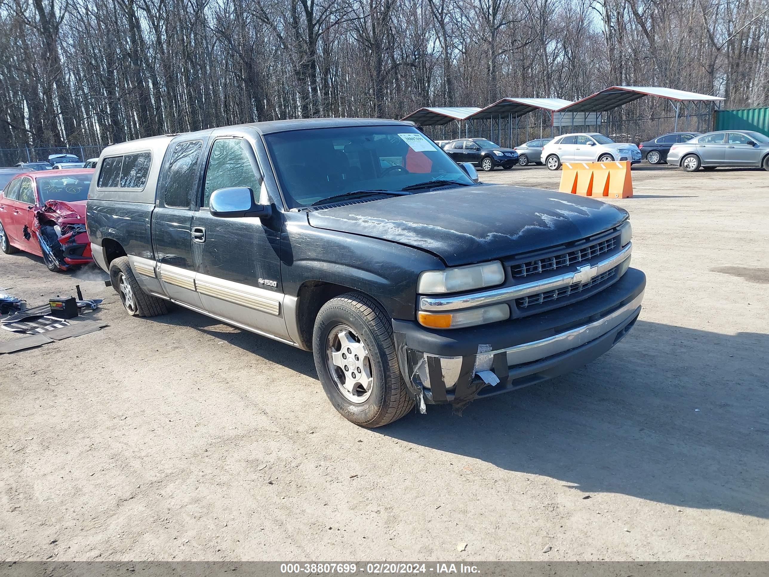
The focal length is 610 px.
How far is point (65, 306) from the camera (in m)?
7.09
